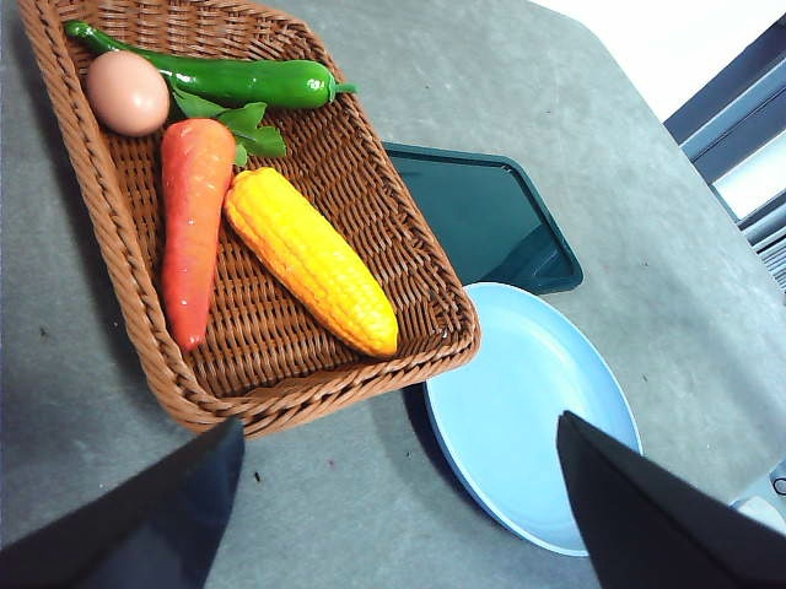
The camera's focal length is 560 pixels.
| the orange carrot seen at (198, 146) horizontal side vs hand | Left |
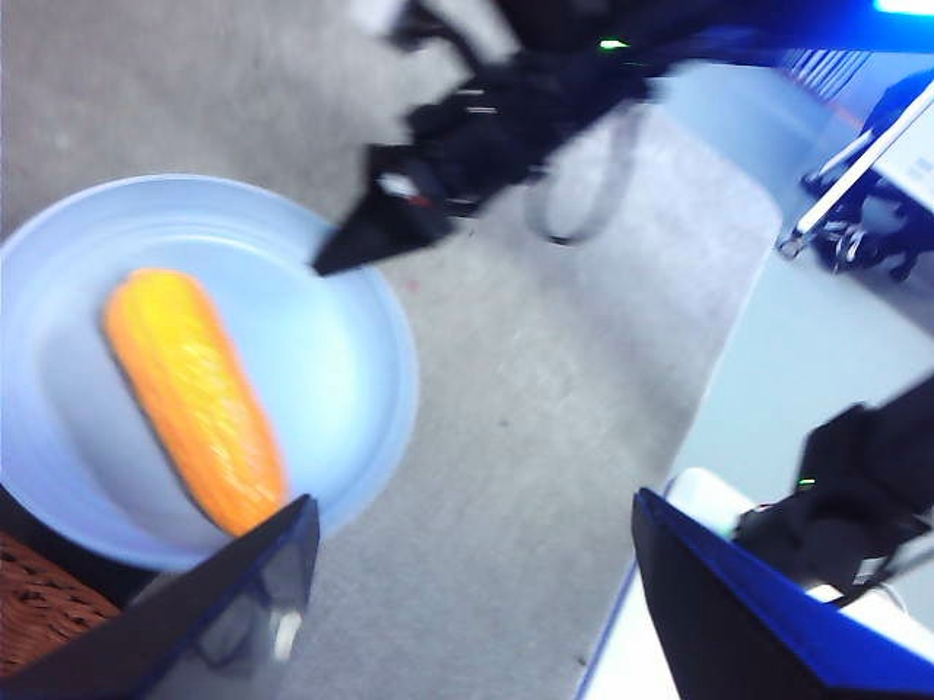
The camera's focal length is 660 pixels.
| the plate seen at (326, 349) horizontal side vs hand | Left |
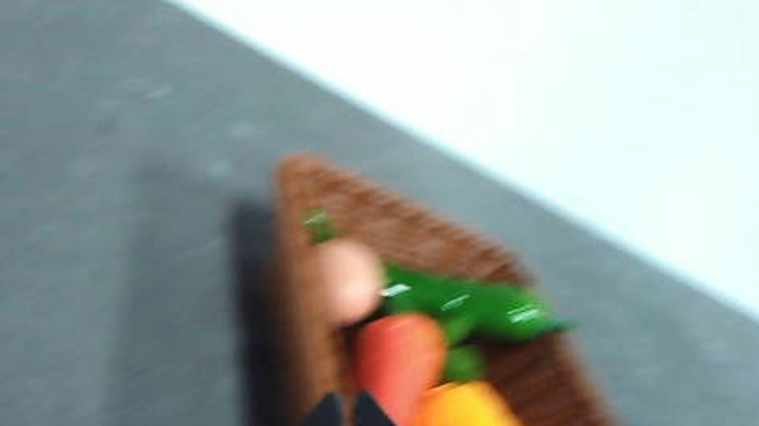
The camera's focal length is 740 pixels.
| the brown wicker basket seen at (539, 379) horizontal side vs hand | Right |
